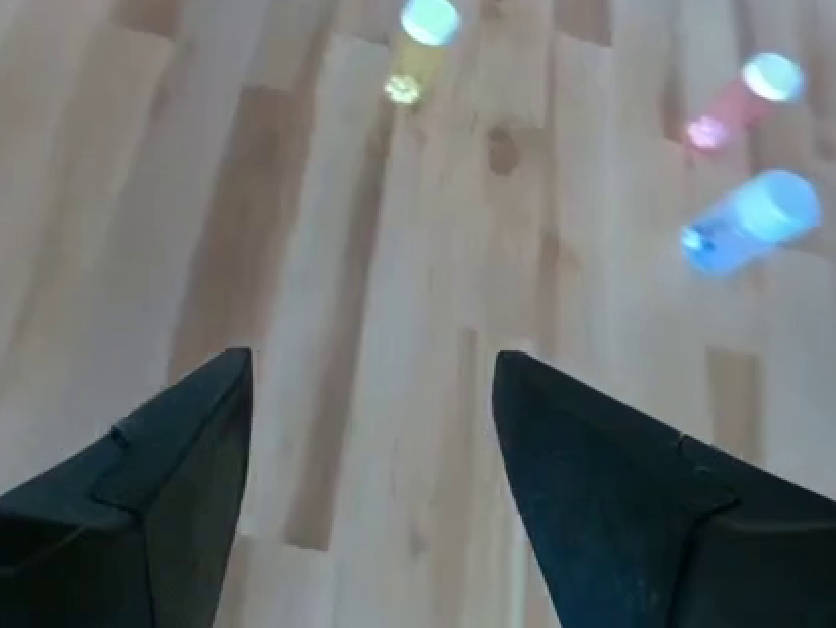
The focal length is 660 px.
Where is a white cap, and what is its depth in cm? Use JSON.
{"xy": [432, 19], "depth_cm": 32.2}
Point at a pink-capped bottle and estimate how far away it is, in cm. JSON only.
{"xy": [770, 84], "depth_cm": 33.8}
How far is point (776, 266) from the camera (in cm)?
36.7
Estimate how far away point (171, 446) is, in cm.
7.0
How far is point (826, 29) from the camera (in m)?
0.45
